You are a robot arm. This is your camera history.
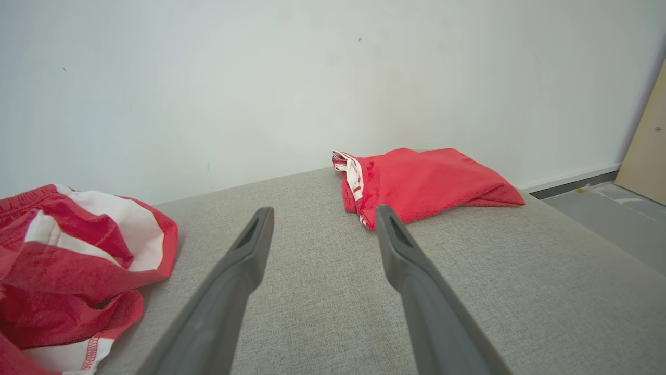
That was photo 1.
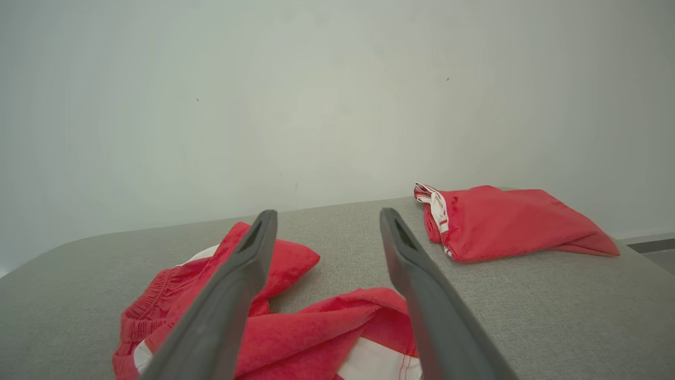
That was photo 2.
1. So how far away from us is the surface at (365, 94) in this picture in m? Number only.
0.577
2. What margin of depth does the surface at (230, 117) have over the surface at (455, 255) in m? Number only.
0.322
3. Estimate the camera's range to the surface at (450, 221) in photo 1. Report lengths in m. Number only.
0.277
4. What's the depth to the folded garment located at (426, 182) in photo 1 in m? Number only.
0.303
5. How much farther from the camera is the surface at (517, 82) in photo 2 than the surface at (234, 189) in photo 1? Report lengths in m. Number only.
0.129
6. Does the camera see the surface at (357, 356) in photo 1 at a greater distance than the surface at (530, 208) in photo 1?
No.
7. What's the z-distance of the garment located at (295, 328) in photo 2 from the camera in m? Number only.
0.193
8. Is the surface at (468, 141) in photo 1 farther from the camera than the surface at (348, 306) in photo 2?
Yes.
